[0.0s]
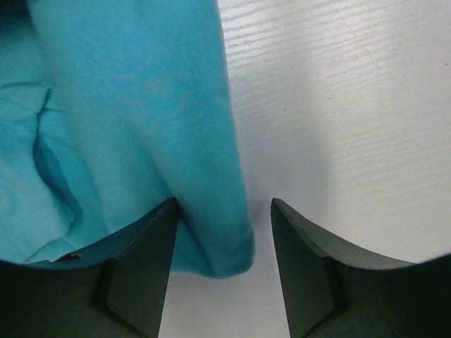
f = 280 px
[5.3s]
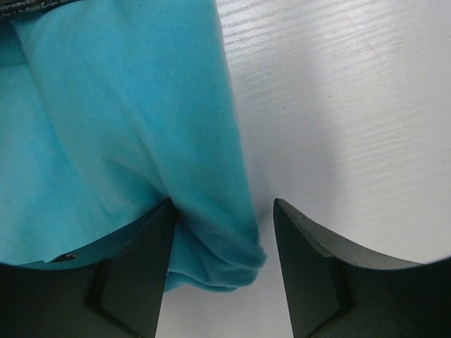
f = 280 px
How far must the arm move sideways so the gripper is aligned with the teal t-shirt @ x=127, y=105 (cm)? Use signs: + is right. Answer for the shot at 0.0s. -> -4.3
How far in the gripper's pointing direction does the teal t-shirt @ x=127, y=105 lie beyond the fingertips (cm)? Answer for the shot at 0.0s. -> 2.6
